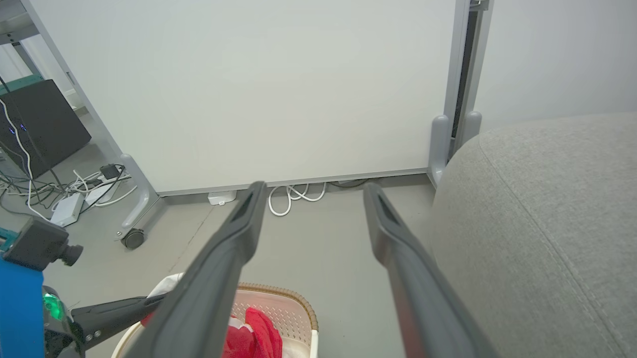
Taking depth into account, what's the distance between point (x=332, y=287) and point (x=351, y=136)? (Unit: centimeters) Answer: Roughly 39.2 centimeters.
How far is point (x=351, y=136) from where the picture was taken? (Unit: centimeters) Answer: Roughly 68.5 centimeters.
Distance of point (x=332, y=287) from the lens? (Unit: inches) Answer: Roughly 22.1 inches.
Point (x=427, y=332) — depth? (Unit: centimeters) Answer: Roughly 5.5 centimeters.
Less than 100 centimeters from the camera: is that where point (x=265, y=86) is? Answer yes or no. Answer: Yes.
